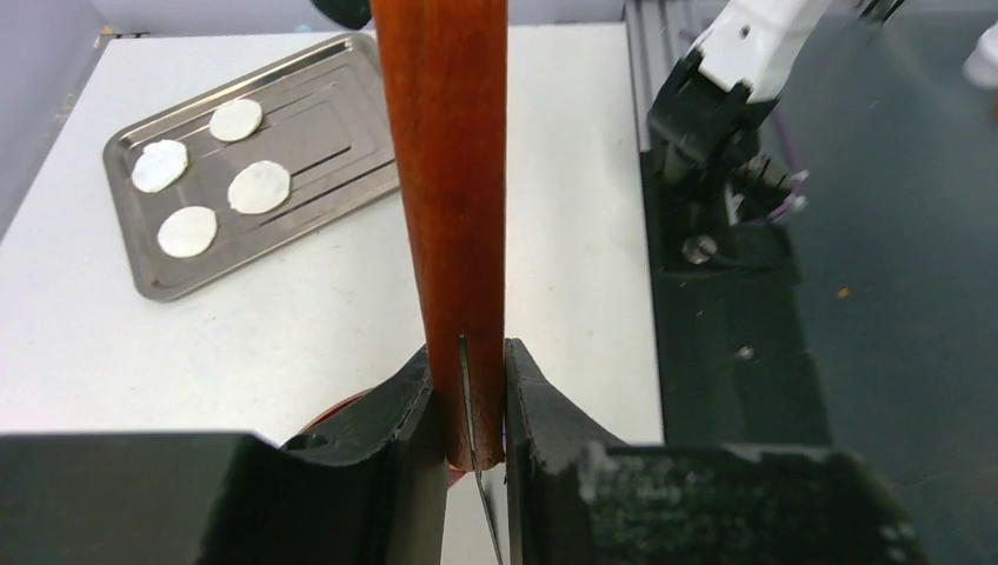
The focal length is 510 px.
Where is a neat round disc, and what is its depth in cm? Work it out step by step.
Position in the image: (188, 230)
Endpoints: (159, 232), (217, 232)
Size in the image = 217 − 159 = 58 px
Real size ≈ 6.5 cm
Distance from the camera = focal length × real size / size in the image = 510 × 6.5 / 58 = 57.2 cm
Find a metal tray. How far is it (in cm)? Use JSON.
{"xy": [324, 134], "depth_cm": 59.1}
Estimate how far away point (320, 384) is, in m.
0.464
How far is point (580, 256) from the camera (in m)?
0.504
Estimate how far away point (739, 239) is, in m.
0.492
